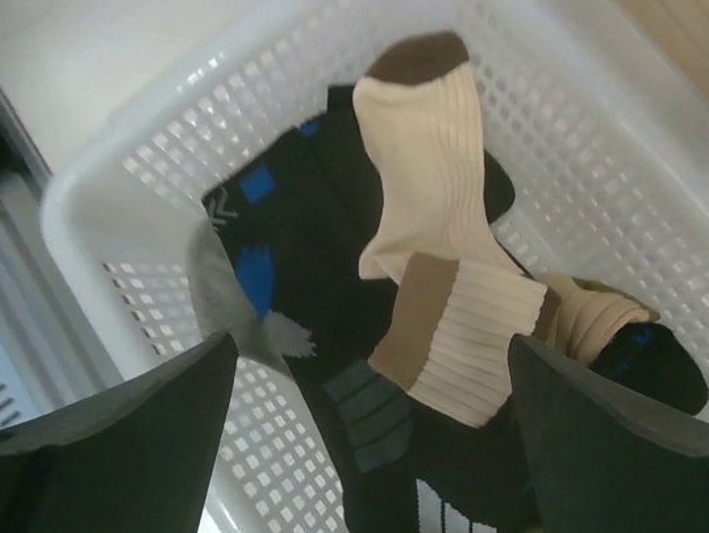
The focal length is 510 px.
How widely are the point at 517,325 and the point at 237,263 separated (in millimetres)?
165

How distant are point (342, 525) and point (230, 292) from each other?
0.149 m

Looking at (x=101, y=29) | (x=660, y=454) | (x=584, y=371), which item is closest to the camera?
(x=660, y=454)

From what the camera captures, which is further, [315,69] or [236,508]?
[315,69]

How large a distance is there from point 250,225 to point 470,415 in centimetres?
16.5

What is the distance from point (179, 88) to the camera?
0.268 metres

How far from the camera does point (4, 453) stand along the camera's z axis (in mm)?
65

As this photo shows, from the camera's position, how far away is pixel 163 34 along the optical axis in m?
0.396

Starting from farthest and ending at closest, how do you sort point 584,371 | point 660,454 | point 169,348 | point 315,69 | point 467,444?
point 315,69
point 169,348
point 467,444
point 584,371
point 660,454

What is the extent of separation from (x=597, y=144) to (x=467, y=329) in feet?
0.378

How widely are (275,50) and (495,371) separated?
20.0cm

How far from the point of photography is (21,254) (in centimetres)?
38.0

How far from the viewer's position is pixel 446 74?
0.301 m

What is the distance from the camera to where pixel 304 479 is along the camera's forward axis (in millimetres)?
286

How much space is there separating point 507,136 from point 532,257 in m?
0.079

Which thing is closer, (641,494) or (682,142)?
(641,494)

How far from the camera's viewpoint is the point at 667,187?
0.231m

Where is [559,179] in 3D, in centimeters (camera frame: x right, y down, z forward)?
(11.7, -5.0, 29.1)

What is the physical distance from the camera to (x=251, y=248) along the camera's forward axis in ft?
1.000

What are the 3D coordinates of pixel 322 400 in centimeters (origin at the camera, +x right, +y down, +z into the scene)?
(-1.7, 7.4, 28.4)

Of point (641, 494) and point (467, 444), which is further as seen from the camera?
point (467, 444)

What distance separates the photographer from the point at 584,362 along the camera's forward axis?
27.6 centimetres

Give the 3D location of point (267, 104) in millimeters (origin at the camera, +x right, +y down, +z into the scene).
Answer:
(-50, -94, 304)
